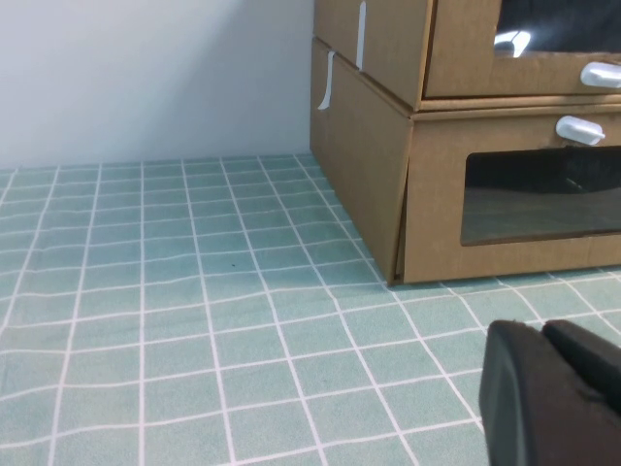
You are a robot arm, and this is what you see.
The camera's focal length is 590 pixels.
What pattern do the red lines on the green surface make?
The lines are white rather than red, and they make a grid.
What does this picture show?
A brown cardboard-like cabinet with dark window panels and white handles stands on a pale green surface with a grid of white lines, in front of a plain light wall, with a dark gripper part at the lower right.
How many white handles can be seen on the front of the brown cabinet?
Two white handles can be seen.
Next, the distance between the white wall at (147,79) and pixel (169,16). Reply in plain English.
8.1 centimetres
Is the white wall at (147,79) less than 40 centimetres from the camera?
nope
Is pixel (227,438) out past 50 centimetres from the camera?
nope
